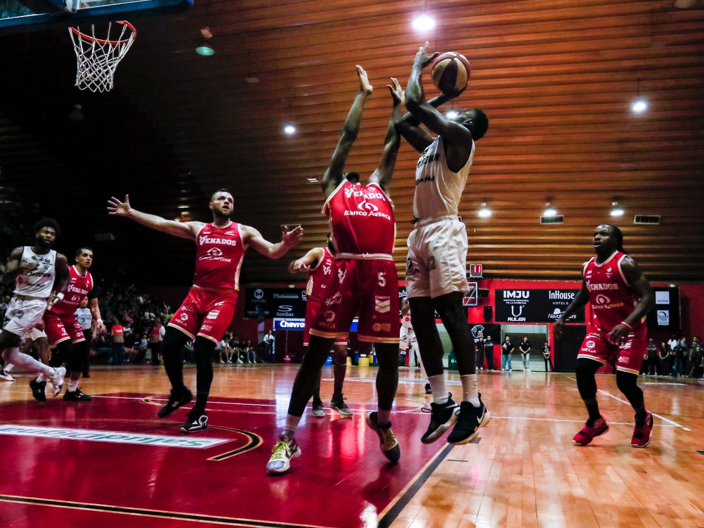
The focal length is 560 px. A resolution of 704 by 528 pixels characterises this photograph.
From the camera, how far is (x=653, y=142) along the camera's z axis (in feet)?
52.0

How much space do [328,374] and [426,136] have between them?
40.8 feet

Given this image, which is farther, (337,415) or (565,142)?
(565,142)

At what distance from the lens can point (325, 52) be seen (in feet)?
47.2

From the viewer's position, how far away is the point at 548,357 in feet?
72.0

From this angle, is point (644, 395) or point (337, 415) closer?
point (337, 415)

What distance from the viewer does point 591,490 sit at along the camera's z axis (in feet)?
10.0

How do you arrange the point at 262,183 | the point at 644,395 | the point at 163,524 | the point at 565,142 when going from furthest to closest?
1. the point at 262,183
2. the point at 565,142
3. the point at 644,395
4. the point at 163,524

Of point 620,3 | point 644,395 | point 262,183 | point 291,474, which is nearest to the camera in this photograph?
point 291,474

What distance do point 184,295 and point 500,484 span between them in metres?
24.2

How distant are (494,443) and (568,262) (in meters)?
18.0

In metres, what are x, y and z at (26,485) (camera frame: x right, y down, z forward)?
(-1.60, 1.09, 2.74)

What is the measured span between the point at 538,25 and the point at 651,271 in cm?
1209

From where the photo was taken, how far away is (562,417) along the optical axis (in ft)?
21.6

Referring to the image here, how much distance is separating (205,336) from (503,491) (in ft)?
8.98

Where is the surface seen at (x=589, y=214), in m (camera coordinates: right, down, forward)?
(8.01, -1.66, 18.70)

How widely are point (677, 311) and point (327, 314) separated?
70.5 ft

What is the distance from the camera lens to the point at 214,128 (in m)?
17.2

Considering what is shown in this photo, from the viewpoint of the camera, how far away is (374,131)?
16.3 metres

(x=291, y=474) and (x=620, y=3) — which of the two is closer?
(x=291, y=474)

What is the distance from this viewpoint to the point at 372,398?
8.15m

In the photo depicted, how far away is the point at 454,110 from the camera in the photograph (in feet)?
52.4

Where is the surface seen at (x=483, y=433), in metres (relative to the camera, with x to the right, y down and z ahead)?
(1.20, 1.55, 5.06)
